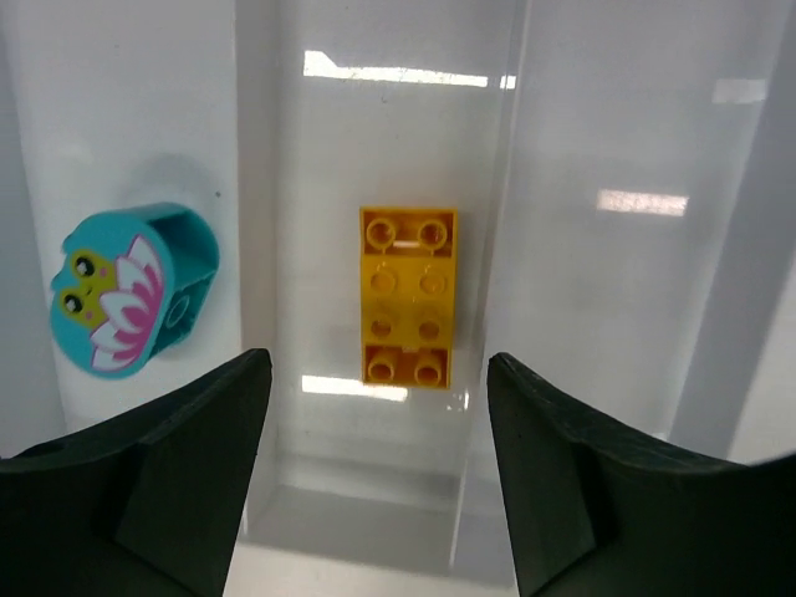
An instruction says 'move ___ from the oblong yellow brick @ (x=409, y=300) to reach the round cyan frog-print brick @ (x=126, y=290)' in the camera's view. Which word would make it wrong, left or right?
right
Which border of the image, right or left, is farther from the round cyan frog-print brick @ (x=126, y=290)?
right
